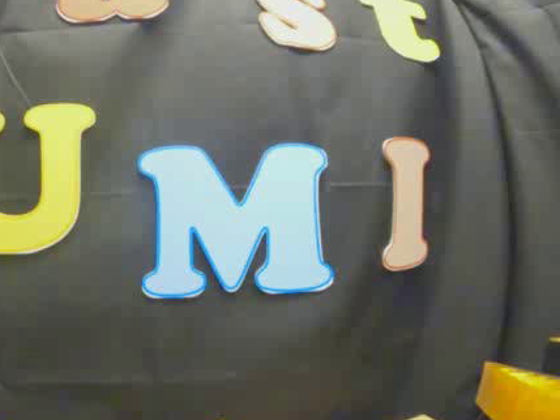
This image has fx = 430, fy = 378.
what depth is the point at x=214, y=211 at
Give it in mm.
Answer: Roughly 851 mm from the viewpoint.
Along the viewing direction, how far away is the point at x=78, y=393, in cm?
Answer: 69.5 cm.
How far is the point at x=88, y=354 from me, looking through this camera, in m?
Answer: Looks like 0.718 m.
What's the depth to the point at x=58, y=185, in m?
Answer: I'd estimate 0.739 m.
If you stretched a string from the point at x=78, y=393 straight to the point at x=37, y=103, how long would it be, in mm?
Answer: Somewhere around 719 mm.
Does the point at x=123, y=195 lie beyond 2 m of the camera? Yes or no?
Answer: no
